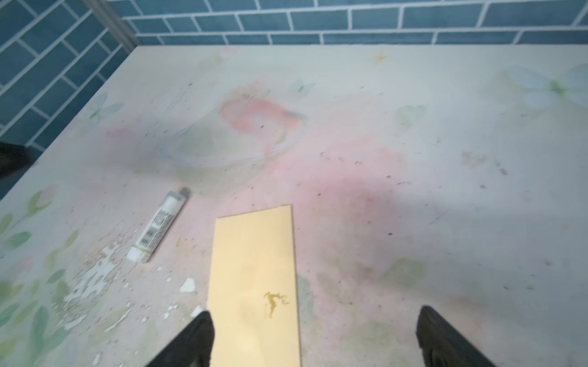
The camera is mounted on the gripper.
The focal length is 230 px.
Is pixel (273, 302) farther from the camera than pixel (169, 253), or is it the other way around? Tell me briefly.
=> Pixel (169, 253) is deeper.
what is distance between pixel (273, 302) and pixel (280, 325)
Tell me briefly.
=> Straight line: 2.4 centimetres.
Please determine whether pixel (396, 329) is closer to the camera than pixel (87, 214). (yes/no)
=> Yes.
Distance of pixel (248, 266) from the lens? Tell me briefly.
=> Somewhere near 29.2 centimetres.
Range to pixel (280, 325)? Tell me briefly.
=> It's about 25.0 centimetres away.
